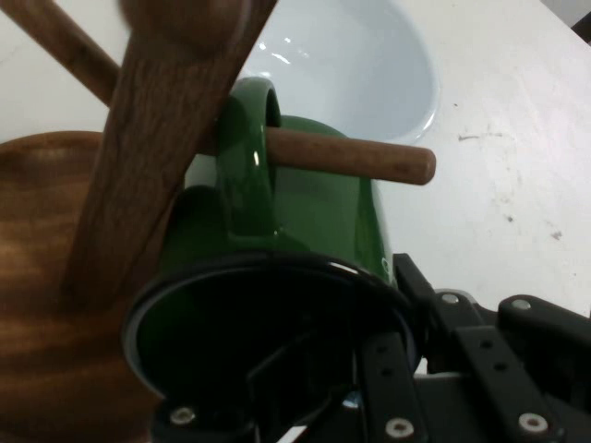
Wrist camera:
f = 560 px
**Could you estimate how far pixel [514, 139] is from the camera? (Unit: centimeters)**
About 48.1 cm

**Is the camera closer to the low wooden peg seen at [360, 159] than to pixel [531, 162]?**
Yes

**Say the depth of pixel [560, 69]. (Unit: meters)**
About 0.576 m

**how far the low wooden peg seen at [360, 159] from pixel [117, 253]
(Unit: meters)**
About 0.107 m

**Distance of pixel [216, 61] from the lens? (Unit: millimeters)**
About 131 mm

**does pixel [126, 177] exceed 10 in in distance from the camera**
No

